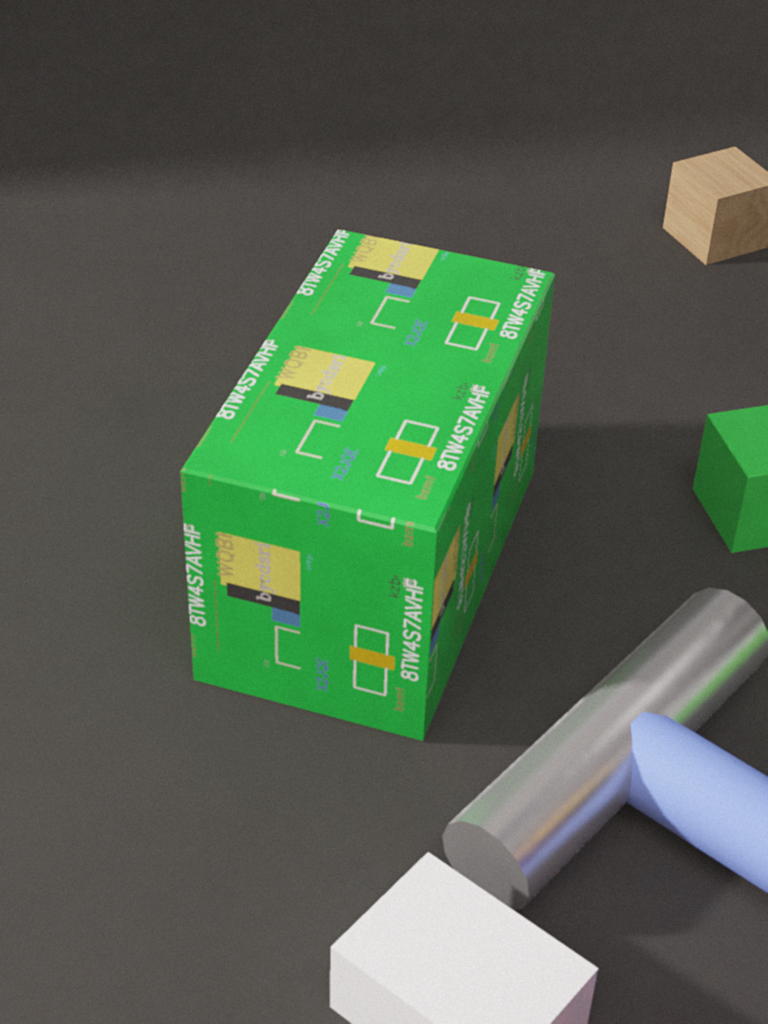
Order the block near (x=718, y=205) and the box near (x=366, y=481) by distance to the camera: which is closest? the box
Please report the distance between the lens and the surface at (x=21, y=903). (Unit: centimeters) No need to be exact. roughly 43 cm
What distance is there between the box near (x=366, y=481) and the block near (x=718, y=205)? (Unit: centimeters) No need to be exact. roughly 26 cm
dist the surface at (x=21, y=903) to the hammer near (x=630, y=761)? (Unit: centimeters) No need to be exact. roughly 16 cm
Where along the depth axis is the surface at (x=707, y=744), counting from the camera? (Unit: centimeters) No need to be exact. roughly 44 cm
